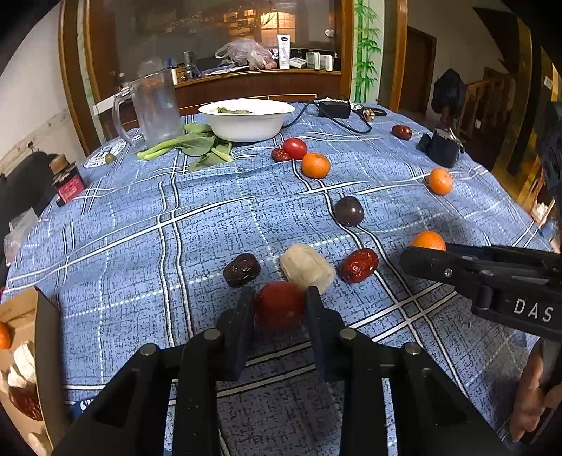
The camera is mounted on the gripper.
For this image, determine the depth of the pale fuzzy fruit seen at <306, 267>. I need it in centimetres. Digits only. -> 13.1
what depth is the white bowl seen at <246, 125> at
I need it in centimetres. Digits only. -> 26.9
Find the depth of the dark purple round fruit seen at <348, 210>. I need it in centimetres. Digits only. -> 18.0
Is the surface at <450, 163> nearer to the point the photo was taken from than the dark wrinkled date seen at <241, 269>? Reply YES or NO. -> NO
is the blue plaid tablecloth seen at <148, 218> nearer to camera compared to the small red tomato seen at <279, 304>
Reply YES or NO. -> NO
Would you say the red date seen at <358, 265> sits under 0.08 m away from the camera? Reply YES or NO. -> NO
